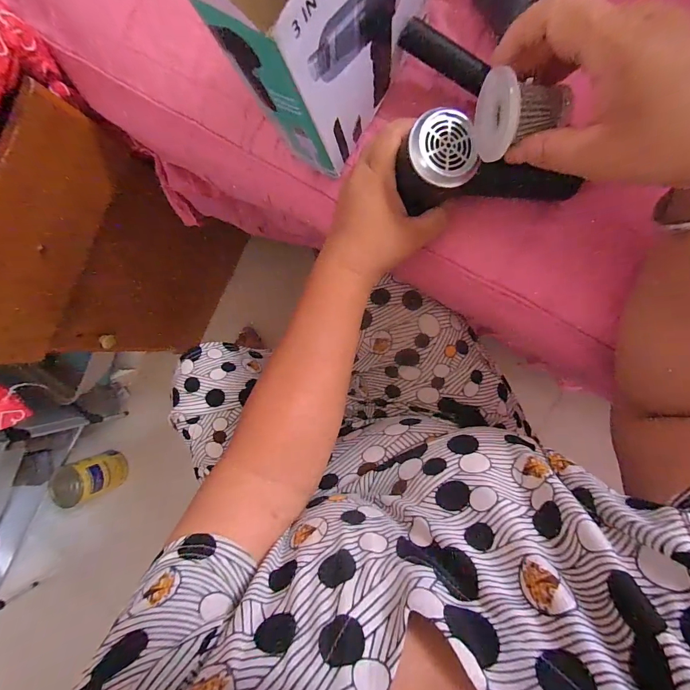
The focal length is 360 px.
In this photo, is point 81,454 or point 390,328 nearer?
point 390,328

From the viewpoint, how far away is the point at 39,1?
38.0cm

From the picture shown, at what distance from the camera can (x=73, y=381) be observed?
32.56 inches

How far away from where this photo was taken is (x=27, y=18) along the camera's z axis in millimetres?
387

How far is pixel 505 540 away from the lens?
21.4cm

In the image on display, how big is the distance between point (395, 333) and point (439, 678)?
28.5 centimetres

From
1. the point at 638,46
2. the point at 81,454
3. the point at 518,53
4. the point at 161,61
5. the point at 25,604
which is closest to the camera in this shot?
the point at 638,46

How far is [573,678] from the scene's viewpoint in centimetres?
15.4

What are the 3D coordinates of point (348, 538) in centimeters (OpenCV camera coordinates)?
(0.2, 12.7, 23.9)

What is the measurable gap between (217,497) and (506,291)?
29.1cm

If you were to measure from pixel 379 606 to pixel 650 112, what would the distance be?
0.968ft

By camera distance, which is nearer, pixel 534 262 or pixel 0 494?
pixel 534 262

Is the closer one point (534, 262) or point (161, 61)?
point (534, 262)

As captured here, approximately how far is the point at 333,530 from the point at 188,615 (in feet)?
0.310

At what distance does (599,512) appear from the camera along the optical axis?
21.9 centimetres

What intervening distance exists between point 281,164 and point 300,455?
278 millimetres

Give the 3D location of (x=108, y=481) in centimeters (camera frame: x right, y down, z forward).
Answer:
(-60.6, 34.9, 92.9)

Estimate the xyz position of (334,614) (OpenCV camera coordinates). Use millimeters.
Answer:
(-5, 144, 194)

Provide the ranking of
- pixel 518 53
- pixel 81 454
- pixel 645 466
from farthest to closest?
pixel 81 454
pixel 645 466
pixel 518 53

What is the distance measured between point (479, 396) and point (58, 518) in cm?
125.3

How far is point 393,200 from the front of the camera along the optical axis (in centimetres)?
29.5

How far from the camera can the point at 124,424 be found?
1.025 m

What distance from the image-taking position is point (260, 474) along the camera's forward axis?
265 millimetres
